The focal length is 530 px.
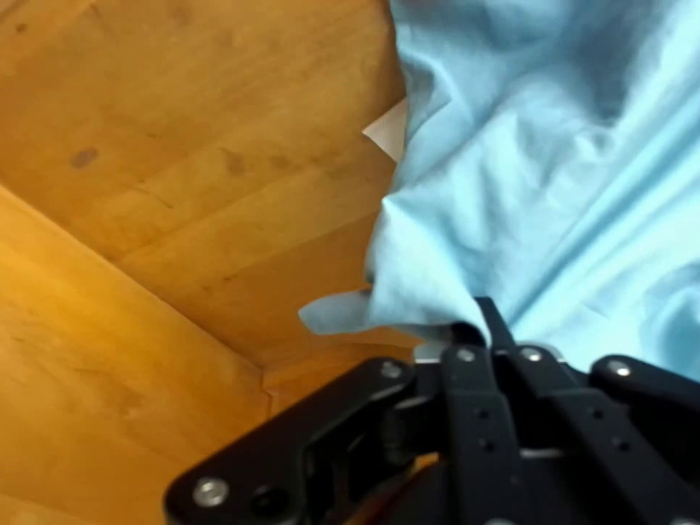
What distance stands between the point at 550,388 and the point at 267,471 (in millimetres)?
58

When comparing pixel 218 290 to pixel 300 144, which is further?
pixel 218 290

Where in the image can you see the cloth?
[597, 183]

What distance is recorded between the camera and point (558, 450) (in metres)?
0.096

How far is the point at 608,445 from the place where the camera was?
8.7 centimetres

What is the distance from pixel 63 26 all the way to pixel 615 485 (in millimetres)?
292

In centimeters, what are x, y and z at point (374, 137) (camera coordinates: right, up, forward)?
(1.4, 7.0, 29.9)

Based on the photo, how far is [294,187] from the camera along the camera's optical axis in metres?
0.330

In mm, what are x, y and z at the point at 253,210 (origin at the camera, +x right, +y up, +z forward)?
(-61, 33, 344)

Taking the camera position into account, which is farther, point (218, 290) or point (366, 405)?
point (218, 290)

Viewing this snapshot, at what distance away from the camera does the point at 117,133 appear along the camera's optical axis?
30.4cm

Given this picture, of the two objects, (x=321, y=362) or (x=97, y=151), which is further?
(x=321, y=362)

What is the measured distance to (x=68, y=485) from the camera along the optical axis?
29.1cm

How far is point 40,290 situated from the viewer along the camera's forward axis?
1.068 ft

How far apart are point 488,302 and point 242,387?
1.049 ft

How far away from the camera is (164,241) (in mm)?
364

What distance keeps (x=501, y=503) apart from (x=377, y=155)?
256mm

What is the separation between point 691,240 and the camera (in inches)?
7.02
